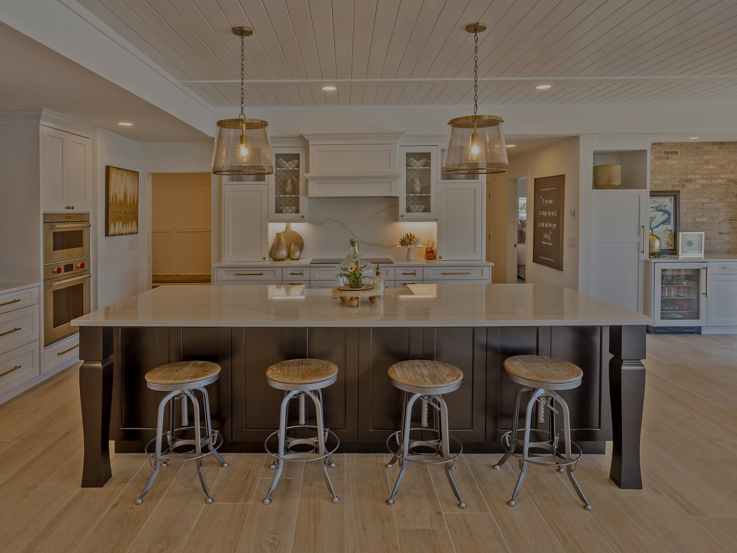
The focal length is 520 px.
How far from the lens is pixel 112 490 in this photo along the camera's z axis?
2674 mm

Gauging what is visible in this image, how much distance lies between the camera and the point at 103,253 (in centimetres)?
541

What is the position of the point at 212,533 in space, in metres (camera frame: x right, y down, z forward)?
(-0.69, 1.13, 2.30)

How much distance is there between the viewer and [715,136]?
6.20 m

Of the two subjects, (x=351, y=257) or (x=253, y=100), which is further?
(x=253, y=100)

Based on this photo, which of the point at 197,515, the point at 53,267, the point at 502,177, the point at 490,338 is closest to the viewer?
the point at 197,515

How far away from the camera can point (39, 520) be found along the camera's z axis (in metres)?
2.39

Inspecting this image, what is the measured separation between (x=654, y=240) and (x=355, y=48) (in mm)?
4586

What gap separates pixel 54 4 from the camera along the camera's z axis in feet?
9.27

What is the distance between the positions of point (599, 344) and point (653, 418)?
106 cm

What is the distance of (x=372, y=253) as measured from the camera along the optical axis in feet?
21.0

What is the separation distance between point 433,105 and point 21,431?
4.77 m

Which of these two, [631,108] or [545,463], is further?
[631,108]

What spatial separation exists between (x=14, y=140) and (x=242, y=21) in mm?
2385

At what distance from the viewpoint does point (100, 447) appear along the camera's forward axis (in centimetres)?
269

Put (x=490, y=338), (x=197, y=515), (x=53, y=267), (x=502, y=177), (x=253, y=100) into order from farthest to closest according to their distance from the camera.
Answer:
(x=502, y=177) → (x=253, y=100) → (x=53, y=267) → (x=490, y=338) → (x=197, y=515)

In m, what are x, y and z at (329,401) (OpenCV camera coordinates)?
(-0.23, 0.72, 3.05)

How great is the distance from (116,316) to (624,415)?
2699 millimetres

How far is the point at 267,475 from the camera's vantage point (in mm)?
2836

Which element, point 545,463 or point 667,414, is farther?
point 667,414

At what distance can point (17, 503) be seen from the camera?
8.28 feet

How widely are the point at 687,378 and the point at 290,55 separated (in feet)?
14.0

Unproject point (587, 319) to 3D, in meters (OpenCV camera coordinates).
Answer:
(1.13, 0.22, 2.72)
